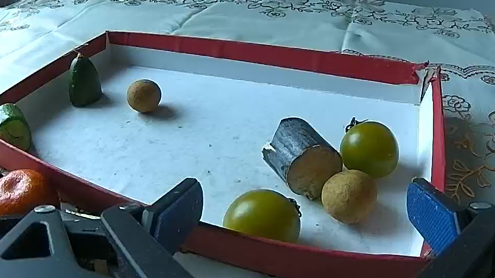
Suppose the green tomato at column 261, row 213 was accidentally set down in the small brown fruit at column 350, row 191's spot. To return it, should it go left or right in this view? left
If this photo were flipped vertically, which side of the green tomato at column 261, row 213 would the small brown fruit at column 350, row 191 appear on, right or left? right
